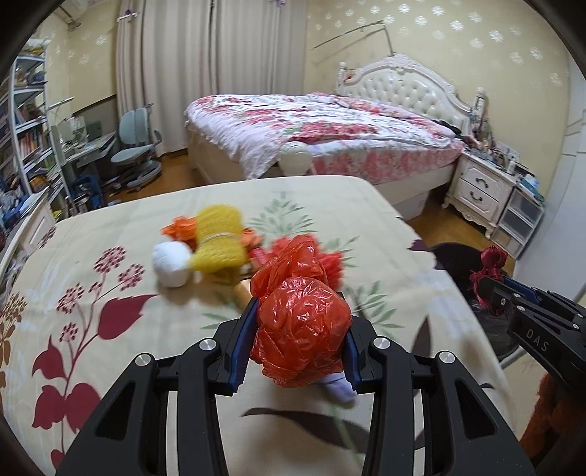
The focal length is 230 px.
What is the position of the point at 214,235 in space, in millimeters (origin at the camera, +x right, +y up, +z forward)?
(-76, 10, 204)

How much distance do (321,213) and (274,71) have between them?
308.1 centimetres

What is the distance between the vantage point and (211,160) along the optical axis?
134.7 centimetres

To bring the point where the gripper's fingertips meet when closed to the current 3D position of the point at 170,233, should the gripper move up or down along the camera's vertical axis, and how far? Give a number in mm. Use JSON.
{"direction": "up", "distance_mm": 49}

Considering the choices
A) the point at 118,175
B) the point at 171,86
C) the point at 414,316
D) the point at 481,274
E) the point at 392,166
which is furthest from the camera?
the point at 118,175

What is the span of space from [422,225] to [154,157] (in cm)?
288.0

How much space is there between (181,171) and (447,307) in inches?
95.88

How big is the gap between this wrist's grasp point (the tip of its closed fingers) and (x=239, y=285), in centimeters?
7.8

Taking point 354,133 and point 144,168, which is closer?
point 354,133

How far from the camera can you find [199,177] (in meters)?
1.92

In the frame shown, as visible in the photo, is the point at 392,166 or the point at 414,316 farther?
the point at 392,166

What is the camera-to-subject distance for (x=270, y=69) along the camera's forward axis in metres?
2.30

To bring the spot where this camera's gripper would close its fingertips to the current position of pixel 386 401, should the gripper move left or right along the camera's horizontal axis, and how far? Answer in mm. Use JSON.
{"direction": "right", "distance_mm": 26}

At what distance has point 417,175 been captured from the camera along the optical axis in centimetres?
110.4

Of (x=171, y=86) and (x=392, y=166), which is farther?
(x=171, y=86)

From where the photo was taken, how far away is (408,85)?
1666mm

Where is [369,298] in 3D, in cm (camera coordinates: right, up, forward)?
(7.5, -5.2, 21.4)

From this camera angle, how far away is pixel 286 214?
0.32 m

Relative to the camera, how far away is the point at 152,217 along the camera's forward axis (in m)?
0.31

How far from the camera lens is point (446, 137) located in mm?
1209

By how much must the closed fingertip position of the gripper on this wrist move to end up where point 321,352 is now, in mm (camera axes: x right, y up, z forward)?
(11, -6, -50)

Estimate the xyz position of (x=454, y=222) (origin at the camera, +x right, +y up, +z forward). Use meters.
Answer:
(1.306, 0.196, 1.494)

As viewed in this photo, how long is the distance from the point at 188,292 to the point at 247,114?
43.13 inches

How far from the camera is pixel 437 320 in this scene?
19.4 centimetres

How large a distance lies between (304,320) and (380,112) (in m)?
1.93

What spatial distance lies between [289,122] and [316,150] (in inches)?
8.20

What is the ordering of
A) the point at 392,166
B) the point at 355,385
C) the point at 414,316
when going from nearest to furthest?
the point at 355,385, the point at 414,316, the point at 392,166
